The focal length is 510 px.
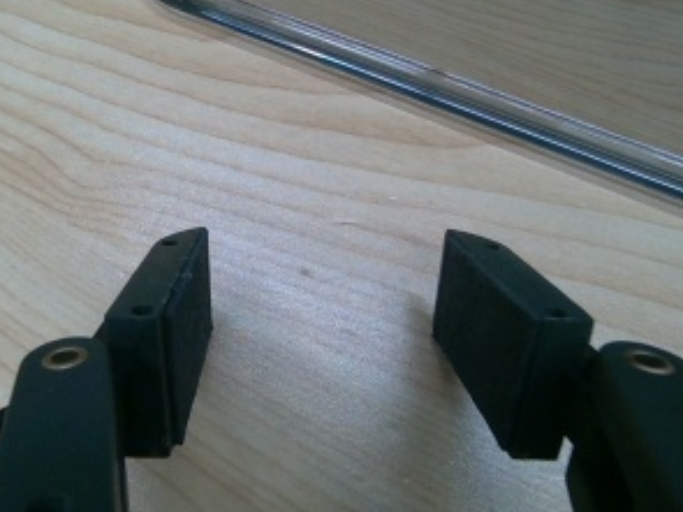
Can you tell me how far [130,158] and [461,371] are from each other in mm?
94

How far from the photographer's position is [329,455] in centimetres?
9.5

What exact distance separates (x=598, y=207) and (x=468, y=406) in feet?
0.207

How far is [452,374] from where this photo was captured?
0.348ft

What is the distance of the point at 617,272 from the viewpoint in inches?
4.83

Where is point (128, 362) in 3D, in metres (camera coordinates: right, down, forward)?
(-0.028, 0.014, 0.063)

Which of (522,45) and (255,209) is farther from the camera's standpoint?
(522,45)

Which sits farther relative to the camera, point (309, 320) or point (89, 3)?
point (89, 3)

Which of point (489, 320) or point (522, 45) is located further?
point (522, 45)

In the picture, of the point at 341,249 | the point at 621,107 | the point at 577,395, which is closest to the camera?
the point at 577,395

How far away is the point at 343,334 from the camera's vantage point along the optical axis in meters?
0.108

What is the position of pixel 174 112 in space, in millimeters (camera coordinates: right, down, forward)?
(-46, -40, 134)

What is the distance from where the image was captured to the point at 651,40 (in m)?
0.166

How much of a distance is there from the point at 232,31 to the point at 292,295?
0.091m

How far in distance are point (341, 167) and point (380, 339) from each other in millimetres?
46

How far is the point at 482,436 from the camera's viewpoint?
0.101m

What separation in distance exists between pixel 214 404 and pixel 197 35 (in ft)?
0.368

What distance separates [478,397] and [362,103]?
0.089m

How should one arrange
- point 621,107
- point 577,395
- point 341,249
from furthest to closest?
point 621,107, point 341,249, point 577,395

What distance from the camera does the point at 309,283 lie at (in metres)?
0.113

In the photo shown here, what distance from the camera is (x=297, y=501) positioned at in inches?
3.57

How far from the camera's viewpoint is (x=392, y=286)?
11.5cm

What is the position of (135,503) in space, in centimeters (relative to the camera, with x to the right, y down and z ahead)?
(-3.7, 4.5, 8.7)
